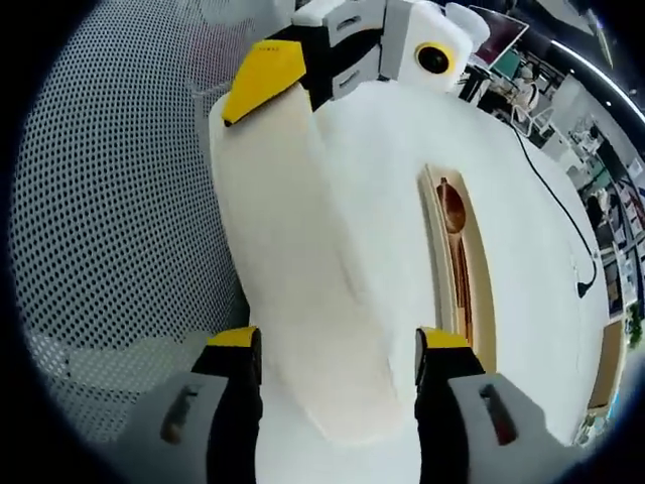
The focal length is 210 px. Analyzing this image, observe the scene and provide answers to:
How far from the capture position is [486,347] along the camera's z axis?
0.136 m

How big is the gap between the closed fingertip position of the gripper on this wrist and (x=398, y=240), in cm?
9.5

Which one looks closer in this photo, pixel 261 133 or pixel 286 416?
pixel 261 133

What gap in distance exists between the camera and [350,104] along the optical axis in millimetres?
292

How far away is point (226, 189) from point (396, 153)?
0.729 feet

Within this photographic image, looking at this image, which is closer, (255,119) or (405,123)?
(255,119)

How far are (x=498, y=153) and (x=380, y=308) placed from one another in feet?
1.401

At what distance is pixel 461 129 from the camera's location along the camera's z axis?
1.075 ft

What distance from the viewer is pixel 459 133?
316mm

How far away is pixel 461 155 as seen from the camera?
0.279m

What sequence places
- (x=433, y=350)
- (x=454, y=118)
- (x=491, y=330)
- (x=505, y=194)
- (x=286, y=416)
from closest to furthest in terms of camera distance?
(x=433, y=350)
(x=286, y=416)
(x=491, y=330)
(x=505, y=194)
(x=454, y=118)

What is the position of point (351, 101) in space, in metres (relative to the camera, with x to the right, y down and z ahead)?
(0.032, -0.222, 0.297)

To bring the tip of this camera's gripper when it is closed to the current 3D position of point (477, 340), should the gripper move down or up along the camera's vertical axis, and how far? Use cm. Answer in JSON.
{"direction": "down", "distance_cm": 3.9}

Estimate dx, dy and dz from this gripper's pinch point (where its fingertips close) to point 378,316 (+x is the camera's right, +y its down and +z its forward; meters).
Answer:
(0.025, 0.006, 0.028)

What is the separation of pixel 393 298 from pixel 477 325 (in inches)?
3.54

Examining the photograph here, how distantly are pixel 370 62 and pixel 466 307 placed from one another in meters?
0.216

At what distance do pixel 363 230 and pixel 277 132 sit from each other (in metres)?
0.124

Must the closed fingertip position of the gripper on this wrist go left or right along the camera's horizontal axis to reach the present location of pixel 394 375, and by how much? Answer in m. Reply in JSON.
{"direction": "right", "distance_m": 0.037}

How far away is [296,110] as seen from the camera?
0.273 ft

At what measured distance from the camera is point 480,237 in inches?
7.01

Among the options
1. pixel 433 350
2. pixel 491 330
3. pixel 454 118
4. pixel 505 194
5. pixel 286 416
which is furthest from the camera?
pixel 454 118

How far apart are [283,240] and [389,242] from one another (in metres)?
0.126

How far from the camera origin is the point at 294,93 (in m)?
0.084

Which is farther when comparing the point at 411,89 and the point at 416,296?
the point at 411,89

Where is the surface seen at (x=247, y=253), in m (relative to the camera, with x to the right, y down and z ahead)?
(-0.036, 0.007, 0.086)

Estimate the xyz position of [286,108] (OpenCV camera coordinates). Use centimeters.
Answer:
(-2.1, -5.9, 8.3)

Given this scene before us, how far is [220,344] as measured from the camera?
0.081 meters
